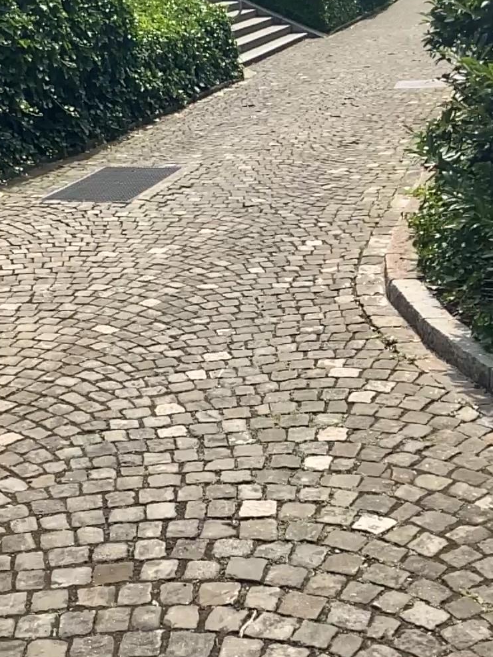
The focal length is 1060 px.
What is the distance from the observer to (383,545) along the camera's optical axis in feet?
8.97

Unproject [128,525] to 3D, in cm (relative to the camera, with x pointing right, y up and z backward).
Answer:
(-32, -54, -289)

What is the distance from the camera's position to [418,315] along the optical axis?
440 centimetres

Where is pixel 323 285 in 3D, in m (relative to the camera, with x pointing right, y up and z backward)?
(0.35, 0.20, -4.93)

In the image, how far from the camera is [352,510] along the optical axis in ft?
9.59

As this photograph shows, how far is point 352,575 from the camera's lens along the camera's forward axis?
2.60 meters

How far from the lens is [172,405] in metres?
3.68

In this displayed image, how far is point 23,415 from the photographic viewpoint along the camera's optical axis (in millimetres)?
3648

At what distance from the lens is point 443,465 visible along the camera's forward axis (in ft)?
10.4

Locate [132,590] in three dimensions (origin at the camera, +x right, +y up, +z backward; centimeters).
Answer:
(-28, -64, -257)

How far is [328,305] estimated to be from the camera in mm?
4666

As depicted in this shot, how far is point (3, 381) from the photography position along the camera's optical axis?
398 centimetres
